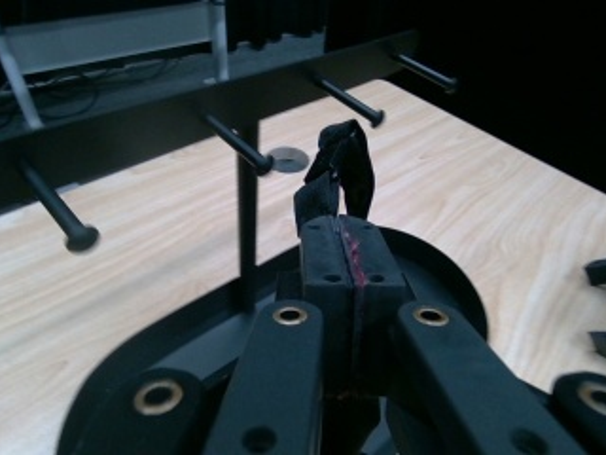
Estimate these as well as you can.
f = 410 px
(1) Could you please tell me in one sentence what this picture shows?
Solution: A dark robotic gripper holds a looped piece of black material near a black rack with pegs on a light wood-grain table.
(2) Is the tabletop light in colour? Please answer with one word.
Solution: Yes
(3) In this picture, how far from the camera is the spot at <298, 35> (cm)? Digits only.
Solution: 235.3
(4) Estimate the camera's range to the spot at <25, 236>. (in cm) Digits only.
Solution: 34.9
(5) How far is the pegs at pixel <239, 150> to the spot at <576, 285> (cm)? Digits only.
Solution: 35.1
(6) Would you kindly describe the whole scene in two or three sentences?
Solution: A black stand with a row of pegs along its bar and a rounded tray-like base sits on a pale wood-grain table. In the foreground, the closed jaws of a dark gripper hold a looped strip of black material. The background is mostly dark, with some cables and a grey panel visible at the upper left.
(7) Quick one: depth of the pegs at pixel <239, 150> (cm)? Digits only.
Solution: 14.7
